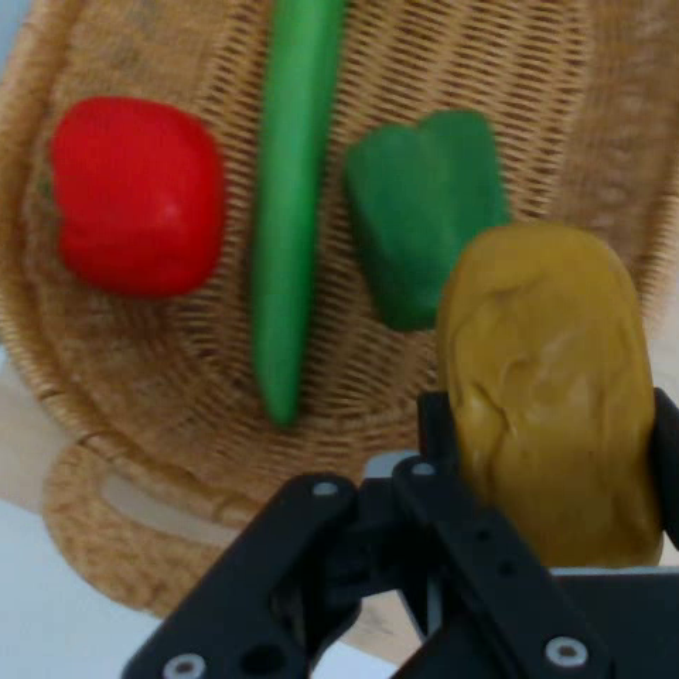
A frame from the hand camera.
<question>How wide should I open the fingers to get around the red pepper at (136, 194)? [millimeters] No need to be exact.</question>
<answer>64</answer>
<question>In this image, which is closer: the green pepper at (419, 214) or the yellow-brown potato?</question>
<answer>yellow-brown potato</answer>
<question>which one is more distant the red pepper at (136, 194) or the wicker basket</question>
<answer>wicker basket</answer>
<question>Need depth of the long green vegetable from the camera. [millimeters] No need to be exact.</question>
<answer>365</answer>
